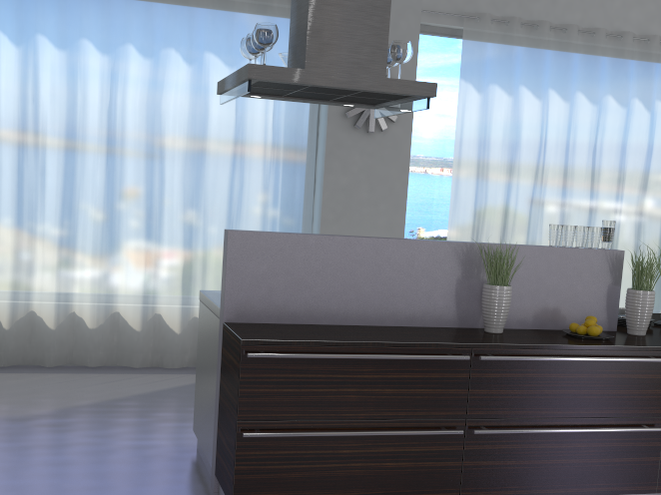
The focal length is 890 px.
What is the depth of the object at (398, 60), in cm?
465.1
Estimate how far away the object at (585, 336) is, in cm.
460.5
